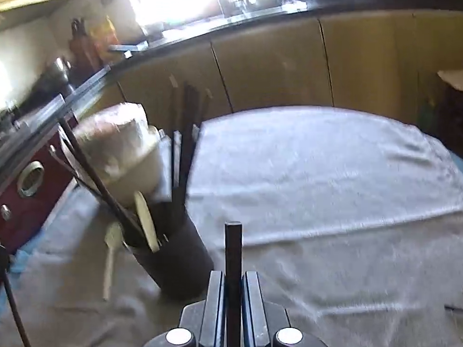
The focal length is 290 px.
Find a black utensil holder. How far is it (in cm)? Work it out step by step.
Location: (180, 267)
Edges: (146, 271), (198, 232)
Span in pixels = √((198 − 146)² + (271 − 232)²) = 65 px
Real span ≈ 7.3 cm
Depth = focal length × real span ÷ span in pixels = 290 × 7.3 ÷ 65 = 32.6 cm
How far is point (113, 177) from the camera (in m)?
0.463
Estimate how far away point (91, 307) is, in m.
0.372
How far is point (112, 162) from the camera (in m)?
0.463
